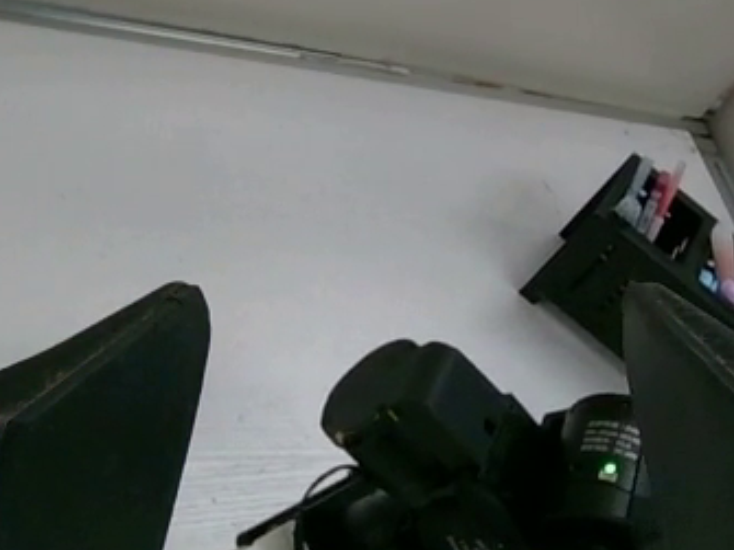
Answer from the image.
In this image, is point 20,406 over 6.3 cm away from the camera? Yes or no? yes
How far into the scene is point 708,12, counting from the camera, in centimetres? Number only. 92.6
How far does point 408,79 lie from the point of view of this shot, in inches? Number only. 35.3
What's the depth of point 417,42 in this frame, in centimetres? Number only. 88.8
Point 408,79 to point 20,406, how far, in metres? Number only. 0.835
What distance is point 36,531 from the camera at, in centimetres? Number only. 9.3
